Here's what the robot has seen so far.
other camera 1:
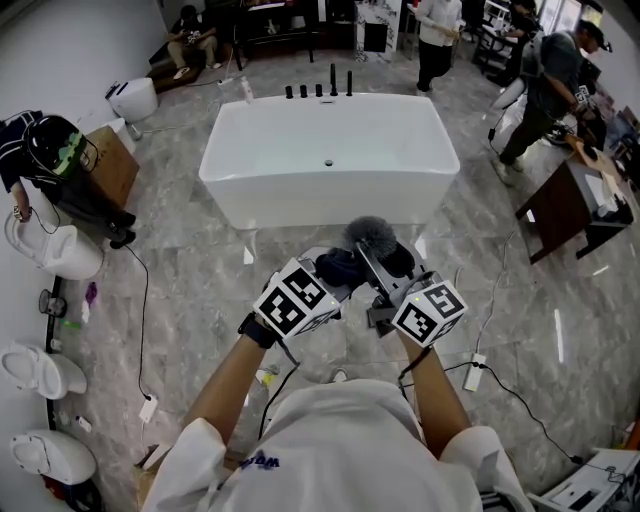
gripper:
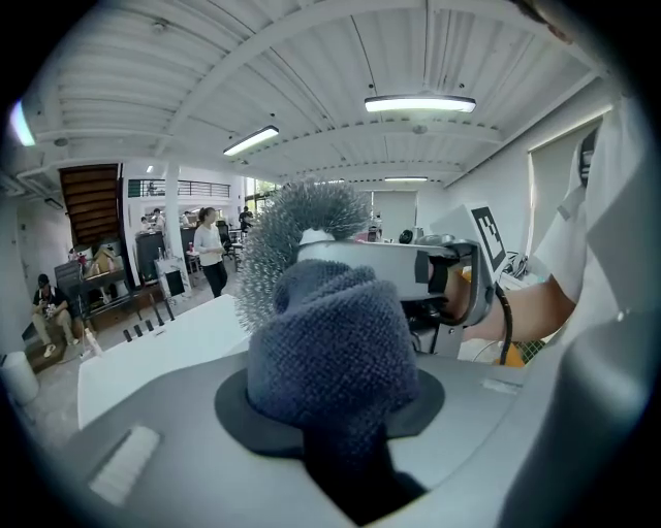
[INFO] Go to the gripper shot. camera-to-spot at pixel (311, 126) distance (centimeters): 194.4
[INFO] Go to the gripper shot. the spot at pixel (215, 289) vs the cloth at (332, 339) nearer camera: cloth at (332, 339)
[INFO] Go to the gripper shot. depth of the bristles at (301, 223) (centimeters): 9.9
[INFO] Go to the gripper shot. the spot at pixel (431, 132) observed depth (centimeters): 168.5
